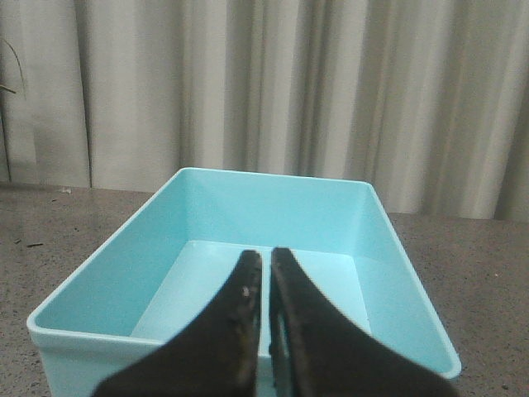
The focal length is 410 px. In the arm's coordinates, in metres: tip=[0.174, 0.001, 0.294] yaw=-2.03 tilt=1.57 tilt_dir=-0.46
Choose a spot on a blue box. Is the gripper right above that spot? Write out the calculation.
Blue box: at (140, 289)
Spot straight below the gripper: below the image
Offset right in the image ≈ -0.092 m
Offset up in the image ≈ 0.227 m
Image right, in the arm's axes = (cos(yaw), sin(yaw)) = (cos(-2.03), sin(-2.03)) = (-0.443, -0.896)
Image up, in the arm's axes = (-sin(yaw), cos(yaw)) = (0.896, -0.443)
Move = offset right · image right + offset up · image up = -0.092 · (-0.443, -0.896) + 0.227 · (0.896, -0.443) = (0.244, -0.018) m
Target = tip + move = (0.174, 0.001) + (0.244, -0.018) = (0.418, -0.017) m
Distance to move = √(0.244² + (-0.018)²) = 0.245 m
Lined up (within 0.02 m)? 0.245 ≥ 0.02, so no
